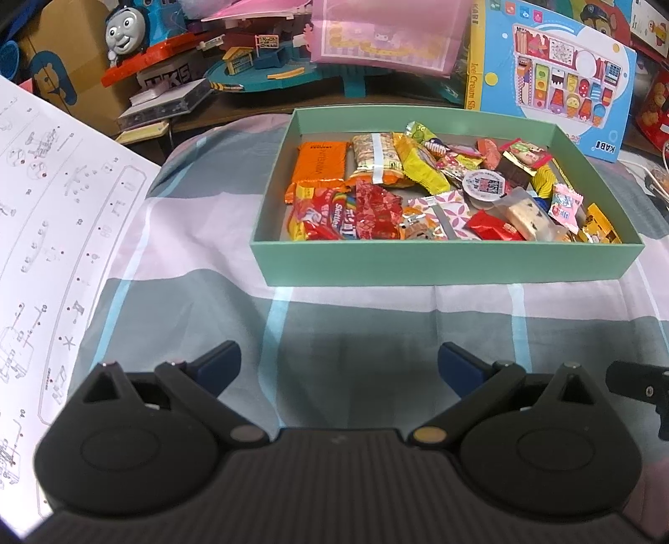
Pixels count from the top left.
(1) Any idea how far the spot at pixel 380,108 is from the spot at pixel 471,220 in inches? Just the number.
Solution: 7.8
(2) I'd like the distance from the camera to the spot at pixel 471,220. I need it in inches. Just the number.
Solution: 10.9
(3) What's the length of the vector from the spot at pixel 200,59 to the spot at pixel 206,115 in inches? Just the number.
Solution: 10.0
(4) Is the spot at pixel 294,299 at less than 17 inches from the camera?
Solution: Yes.
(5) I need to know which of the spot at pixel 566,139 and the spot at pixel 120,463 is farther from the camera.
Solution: spot at pixel 566,139
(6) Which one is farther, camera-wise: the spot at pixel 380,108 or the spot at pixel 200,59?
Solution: spot at pixel 200,59
